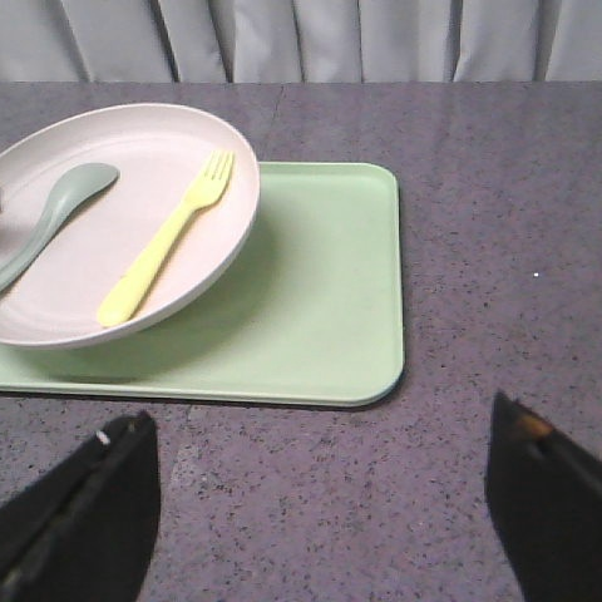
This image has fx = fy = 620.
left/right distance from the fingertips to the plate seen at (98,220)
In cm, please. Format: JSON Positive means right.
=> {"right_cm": -16.8}
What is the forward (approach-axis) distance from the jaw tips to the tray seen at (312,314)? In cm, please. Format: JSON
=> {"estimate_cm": 29.5}
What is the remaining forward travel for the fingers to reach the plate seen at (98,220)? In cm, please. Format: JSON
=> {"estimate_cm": 37.0}
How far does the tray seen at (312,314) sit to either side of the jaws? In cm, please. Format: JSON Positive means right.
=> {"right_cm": -0.1}
